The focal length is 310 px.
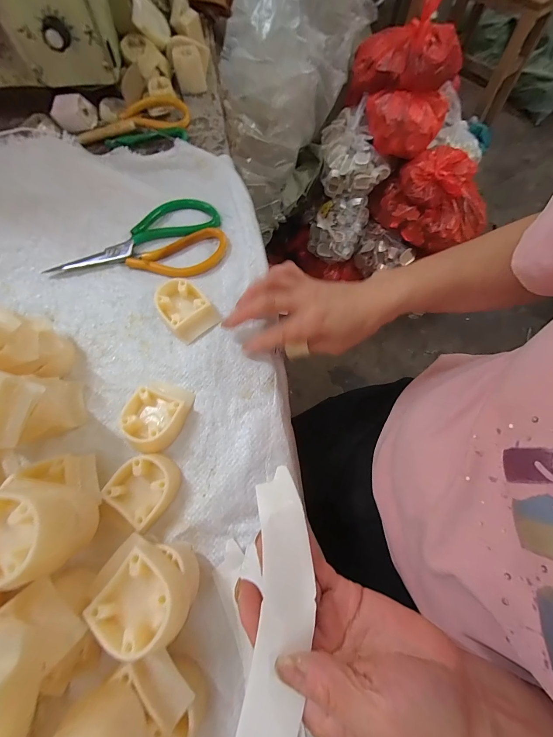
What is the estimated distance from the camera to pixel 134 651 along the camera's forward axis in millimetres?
172

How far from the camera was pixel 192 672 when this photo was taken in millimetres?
204

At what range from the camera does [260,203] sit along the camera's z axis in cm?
90.0

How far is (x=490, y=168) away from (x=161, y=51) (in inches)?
65.65

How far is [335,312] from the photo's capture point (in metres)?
0.276

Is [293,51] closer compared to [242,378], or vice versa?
[242,378]

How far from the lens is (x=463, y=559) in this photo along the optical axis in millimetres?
213

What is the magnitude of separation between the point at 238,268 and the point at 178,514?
0.249 meters

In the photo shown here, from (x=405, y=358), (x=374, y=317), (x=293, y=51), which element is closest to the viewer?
(x=374, y=317)

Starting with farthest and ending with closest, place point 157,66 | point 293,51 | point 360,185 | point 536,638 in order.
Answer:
point 360,185 > point 293,51 > point 157,66 > point 536,638

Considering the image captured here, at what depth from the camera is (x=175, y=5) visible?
42.1 centimetres

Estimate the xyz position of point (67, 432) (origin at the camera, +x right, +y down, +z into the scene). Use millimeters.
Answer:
(-185, 56, 272)

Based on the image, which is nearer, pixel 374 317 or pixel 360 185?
pixel 374 317

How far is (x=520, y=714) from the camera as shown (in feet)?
0.557

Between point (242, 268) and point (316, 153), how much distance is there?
0.823m

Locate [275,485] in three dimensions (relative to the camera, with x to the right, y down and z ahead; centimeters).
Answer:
(0.0, 8.1, 21.3)

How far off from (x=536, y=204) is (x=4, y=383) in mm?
2063

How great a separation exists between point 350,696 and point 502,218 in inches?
73.33

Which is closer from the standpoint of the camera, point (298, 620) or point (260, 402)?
point (298, 620)

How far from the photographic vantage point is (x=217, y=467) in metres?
0.265

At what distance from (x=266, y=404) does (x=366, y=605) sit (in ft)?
0.539

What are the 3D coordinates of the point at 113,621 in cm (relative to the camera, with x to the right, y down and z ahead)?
(-9.8, 15.3, 18.6)

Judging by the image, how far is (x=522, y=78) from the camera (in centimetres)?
170.5
